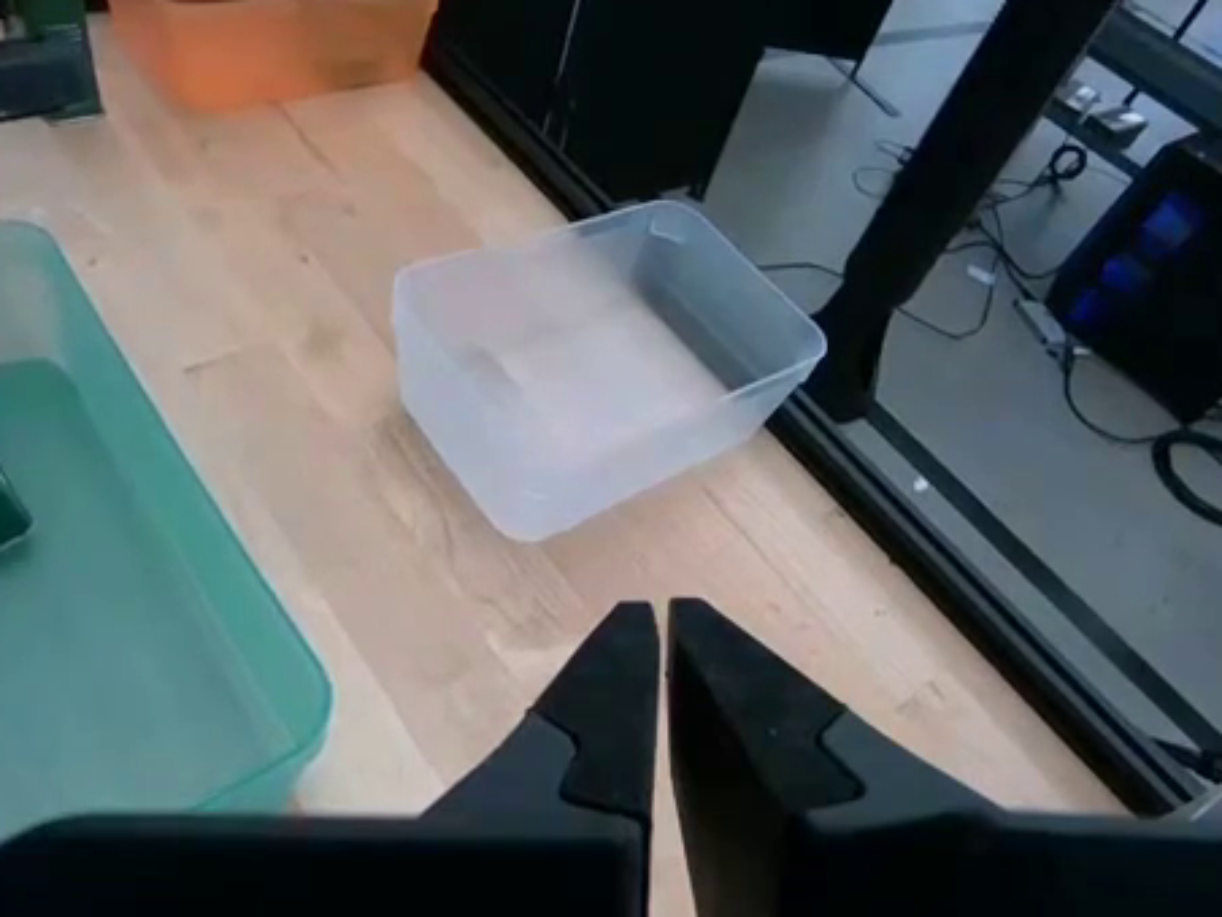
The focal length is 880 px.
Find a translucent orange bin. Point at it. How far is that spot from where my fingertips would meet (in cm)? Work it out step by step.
Where the fingertips would meet: pixel (658, 628), depth ≈ 10.9 cm
Translucent orange bin: pixel (239, 47), depth ≈ 50.6 cm
Ahead = object depth − fingertip depth = 50.6 − 10.9 = 39.7 cm
Right of the fingertips ≈ -20.5 cm
Down from the fingertips ≈ -27.0 cm
Straight-line distance = √(ahead² + right² + down²) = √(39.7² + (-20.5)² + (-27.0)²) = 52.2 cm
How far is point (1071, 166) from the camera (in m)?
2.753
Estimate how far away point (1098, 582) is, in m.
1.707
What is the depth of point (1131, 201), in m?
2.091
